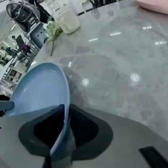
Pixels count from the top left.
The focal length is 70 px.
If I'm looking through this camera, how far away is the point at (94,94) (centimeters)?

13.3 cm

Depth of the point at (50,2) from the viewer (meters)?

1.648 m

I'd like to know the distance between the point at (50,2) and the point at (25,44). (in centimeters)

228.4 cm

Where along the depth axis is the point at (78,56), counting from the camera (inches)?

7.4 in

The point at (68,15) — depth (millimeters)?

206 mm

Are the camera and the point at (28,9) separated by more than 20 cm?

Yes

